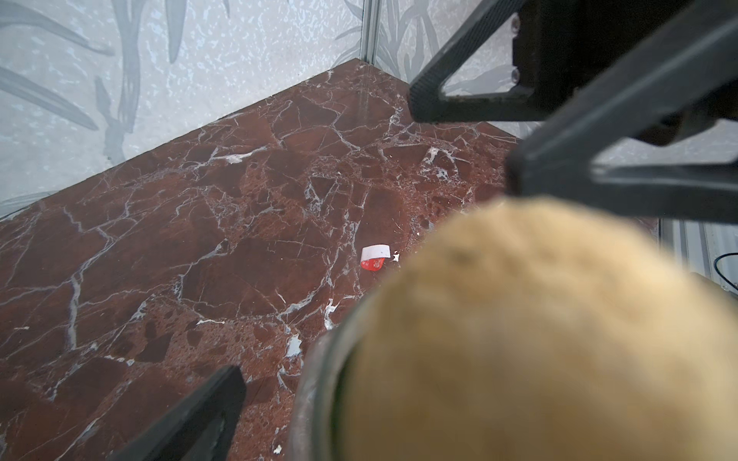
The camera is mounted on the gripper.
The nearer to the camera, of pixel (x=209, y=340) and pixel (x=517, y=90), is pixel (x=517, y=90).
The nearer to the camera, of pixel (x=206, y=187) and pixel (x=601, y=131), is pixel (x=601, y=131).
Pixel (x=276, y=178) sits 15.8 in from the camera.
Straight-line distance, pixel (x=601, y=131) to pixel (x=209, y=340): 12.7 in.
Pixel (x=199, y=97) lies at roughly 17.5 in from the camera.
The camera's distance to pixel (x=177, y=123) comes out to 17.2 in.
